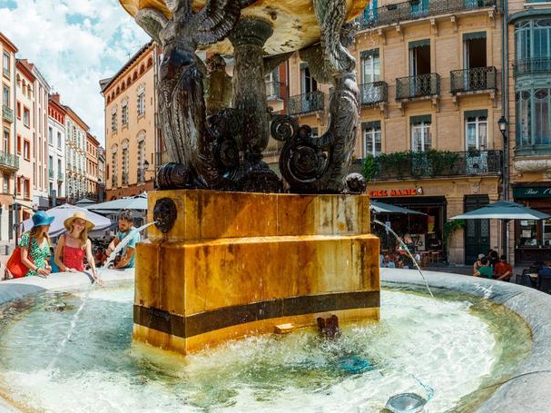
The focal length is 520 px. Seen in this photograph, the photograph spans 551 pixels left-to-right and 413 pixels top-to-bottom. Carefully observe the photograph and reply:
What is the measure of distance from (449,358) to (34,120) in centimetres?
5610

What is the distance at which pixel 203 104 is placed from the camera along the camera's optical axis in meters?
3.92

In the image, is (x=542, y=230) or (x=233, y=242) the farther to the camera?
(x=542, y=230)

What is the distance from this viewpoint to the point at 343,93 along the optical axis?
4.70m

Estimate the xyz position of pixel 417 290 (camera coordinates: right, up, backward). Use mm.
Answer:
(1599, -954, -5911)

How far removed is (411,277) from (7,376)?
466 centimetres

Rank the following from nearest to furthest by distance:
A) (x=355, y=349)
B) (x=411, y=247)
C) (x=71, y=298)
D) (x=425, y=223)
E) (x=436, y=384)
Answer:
(x=436, y=384), (x=355, y=349), (x=71, y=298), (x=411, y=247), (x=425, y=223)

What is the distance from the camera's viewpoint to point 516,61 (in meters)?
23.8

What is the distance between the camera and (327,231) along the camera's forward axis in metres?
4.38

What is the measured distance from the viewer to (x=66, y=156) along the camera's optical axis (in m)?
69.6

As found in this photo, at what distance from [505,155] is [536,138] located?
148cm

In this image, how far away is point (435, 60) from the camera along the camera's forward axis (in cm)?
2534

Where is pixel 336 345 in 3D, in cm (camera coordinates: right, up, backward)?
(44, -101, -382)

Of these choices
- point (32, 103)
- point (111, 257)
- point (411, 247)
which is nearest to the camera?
point (111, 257)

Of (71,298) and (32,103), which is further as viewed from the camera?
(32,103)

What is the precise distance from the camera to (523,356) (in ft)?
9.56

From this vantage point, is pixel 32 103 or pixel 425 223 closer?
pixel 425 223

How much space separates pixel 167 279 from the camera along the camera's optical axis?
351cm

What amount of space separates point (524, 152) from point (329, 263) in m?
21.9

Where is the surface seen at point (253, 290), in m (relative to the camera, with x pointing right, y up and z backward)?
(-0.16, -0.62, -3.87)

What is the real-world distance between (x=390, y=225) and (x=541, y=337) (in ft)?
75.9

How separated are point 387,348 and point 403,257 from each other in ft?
50.8

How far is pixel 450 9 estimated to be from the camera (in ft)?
81.0
